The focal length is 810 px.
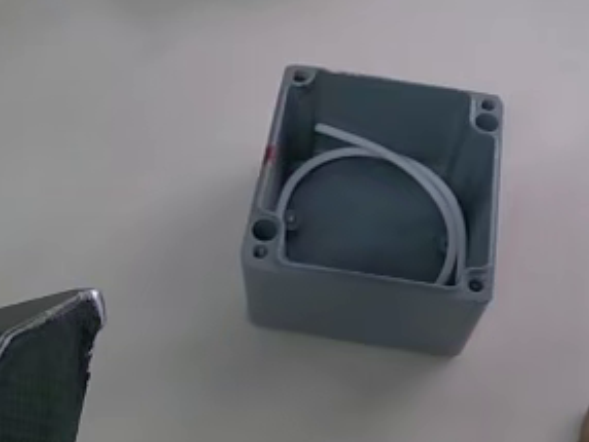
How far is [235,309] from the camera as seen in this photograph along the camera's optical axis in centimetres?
26.5

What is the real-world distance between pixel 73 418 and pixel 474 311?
0.483 feet

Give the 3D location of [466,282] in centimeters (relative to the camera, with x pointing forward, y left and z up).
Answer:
(22.0, -4.7, -1.7)

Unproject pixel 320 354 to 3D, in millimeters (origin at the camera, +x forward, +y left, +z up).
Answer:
(256, -8, -43)

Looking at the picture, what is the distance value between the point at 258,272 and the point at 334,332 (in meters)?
0.042

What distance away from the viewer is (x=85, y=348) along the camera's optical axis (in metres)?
0.109

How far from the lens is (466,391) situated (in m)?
0.248

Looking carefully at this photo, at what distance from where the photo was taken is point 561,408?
0.802 ft

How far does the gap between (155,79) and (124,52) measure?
1.9 cm

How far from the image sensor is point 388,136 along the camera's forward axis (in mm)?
268

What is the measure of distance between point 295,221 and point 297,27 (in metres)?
0.110

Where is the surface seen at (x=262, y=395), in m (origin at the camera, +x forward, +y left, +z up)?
(0.248, 0.010, -0.054)

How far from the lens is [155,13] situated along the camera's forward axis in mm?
336

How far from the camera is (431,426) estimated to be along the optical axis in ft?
0.796

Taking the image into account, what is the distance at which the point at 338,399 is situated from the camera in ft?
0.812

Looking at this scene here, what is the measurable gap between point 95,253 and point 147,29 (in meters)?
0.104

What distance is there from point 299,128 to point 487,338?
9.1 cm

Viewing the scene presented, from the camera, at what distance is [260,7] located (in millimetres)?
337
